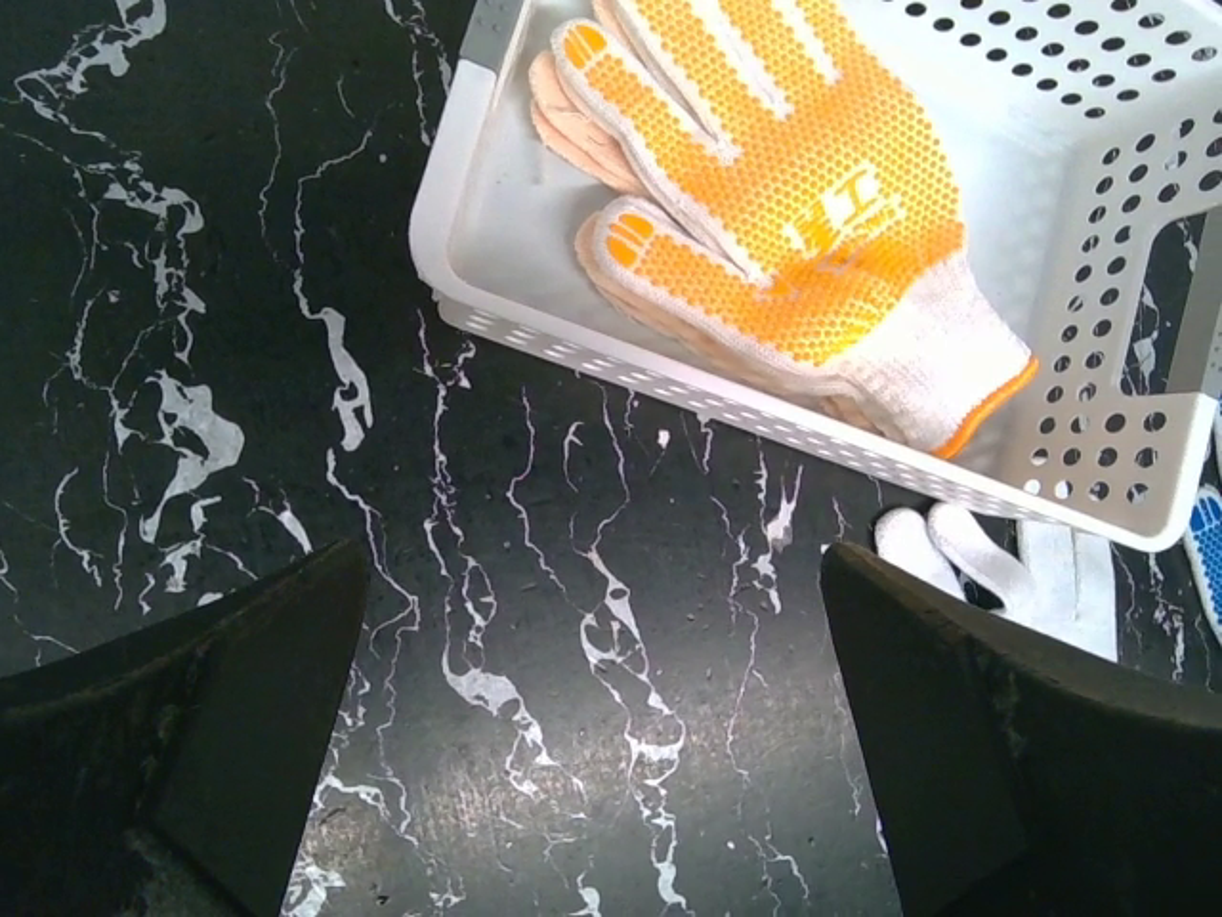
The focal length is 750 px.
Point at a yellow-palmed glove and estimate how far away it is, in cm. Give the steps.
Position in the image: (799, 253)
Endpoints: (614, 301), (944, 155)
Apparent size = √((944 − 614)² + (301 − 155)²) = 361 px
Real size ≈ 14.6 cm
Distance from the camera = focal length × real size ÷ apparent size = 750 × 14.6 ÷ 361 = 30.3 cm
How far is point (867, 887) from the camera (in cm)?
33.8
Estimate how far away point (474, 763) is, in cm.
28.9
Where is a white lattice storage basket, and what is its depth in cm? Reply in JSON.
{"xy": [1075, 113], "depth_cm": 34.6}
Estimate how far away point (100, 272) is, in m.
0.253
